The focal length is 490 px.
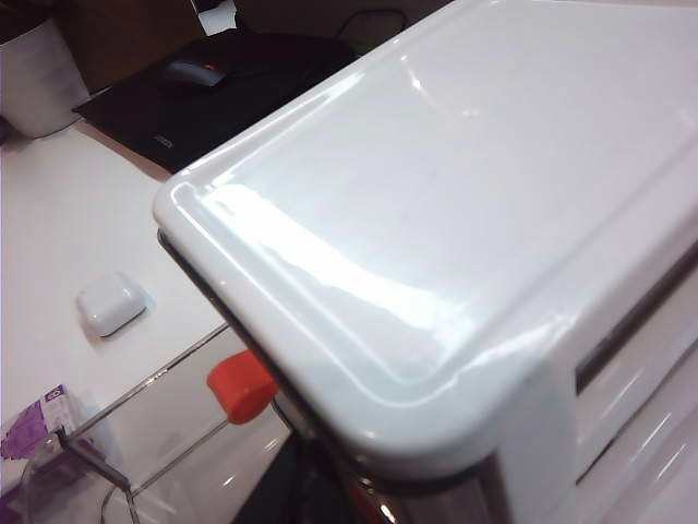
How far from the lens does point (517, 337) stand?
8.7 cm

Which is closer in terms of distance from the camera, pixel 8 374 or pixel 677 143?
pixel 677 143

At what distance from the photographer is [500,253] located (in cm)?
10.3

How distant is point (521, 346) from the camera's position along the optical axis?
3.37 inches

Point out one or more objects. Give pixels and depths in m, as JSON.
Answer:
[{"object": "white case", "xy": [110, 305], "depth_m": 0.370}]

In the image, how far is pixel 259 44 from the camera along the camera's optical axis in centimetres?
73.5

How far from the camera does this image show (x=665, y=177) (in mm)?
106

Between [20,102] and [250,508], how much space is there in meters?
0.87

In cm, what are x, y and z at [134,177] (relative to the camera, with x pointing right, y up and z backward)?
(-25.4, 9.6, -57.3)

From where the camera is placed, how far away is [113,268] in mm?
445

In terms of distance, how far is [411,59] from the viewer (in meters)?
0.19

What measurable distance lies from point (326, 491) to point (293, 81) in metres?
0.58

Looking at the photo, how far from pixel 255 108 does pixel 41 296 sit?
0.962 feet

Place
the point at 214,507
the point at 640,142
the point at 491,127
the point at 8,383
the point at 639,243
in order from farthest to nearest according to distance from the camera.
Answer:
the point at 8,383, the point at 214,507, the point at 491,127, the point at 640,142, the point at 639,243

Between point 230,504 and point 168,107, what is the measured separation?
538mm

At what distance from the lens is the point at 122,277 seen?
0.39 metres

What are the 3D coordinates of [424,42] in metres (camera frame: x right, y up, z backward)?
(0.027, 0.086, -0.196)

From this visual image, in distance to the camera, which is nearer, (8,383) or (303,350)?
(303,350)
